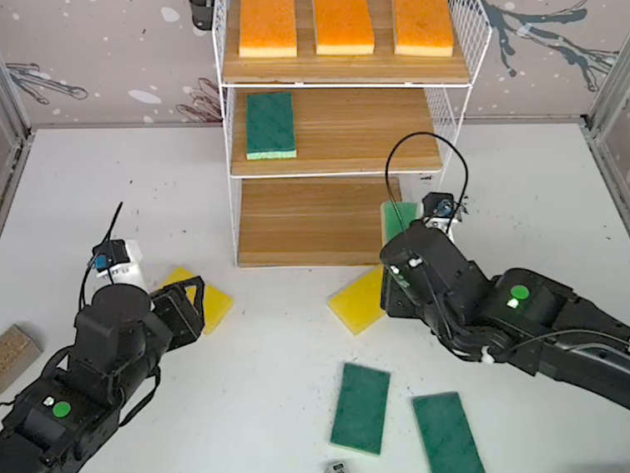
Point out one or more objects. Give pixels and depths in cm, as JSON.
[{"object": "glass spice jar", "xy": [9, 356], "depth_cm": 87.8}]
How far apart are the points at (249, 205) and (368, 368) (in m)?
0.356
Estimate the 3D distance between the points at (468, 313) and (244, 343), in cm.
46.0
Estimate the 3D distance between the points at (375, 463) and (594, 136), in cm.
84.4
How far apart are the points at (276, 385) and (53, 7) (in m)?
0.747
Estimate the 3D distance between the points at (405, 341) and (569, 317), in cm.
44.3
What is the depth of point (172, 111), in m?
1.258
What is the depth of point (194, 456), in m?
0.846
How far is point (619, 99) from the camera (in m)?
1.201
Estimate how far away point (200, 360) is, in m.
0.926
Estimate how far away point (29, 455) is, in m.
0.517
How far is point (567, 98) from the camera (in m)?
1.219
